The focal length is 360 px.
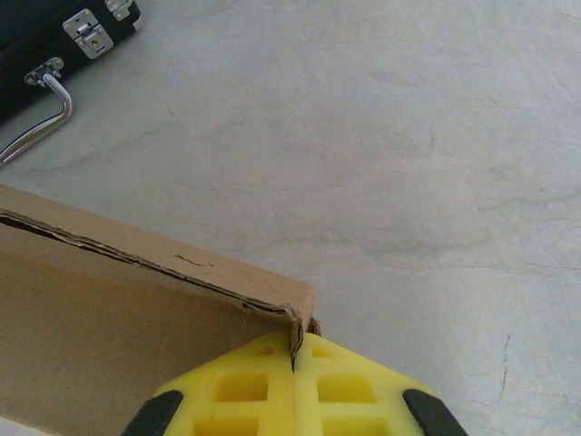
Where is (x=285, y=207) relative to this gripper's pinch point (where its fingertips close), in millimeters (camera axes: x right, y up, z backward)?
(-2, 44, -188)

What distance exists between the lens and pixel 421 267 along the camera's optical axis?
256 millimetres

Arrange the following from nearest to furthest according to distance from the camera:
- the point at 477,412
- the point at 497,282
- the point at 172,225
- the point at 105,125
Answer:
the point at 477,412
the point at 497,282
the point at 172,225
the point at 105,125

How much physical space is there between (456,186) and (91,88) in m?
0.337

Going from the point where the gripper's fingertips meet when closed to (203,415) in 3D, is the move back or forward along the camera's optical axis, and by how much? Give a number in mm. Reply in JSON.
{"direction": "back", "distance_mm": 34}

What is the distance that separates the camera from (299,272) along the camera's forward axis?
264 millimetres

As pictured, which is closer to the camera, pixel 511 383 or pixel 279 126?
pixel 511 383

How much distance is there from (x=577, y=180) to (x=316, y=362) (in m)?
0.288

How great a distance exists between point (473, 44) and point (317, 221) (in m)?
0.208

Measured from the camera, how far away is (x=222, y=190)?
0.952 ft

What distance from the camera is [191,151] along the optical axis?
0.304 metres

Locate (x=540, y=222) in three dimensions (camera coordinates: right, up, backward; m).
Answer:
(0.185, -0.002, -0.256)

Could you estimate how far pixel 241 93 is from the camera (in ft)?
1.039

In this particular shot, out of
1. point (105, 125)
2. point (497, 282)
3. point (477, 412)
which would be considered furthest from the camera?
point (105, 125)

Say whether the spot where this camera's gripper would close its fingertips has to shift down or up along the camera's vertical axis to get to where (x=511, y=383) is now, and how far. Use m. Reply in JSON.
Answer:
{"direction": "down", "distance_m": 0.071}

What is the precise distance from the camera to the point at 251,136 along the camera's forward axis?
0.991 feet

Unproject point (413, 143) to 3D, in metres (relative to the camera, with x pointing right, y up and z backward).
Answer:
(0.102, 0.060, -0.285)

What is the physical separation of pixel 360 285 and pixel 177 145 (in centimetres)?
19.2

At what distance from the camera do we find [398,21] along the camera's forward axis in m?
0.321

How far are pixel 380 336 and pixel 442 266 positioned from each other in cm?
6.7

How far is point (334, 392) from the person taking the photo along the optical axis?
0.073 metres

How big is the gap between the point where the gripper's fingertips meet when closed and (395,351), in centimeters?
17.4

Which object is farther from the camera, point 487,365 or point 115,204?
point 115,204

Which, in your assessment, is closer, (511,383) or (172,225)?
(511,383)

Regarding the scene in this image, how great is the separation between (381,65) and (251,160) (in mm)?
142

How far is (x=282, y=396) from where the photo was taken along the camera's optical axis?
0.063m

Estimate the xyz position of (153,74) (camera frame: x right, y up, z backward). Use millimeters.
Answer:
(-124, 135, -333)
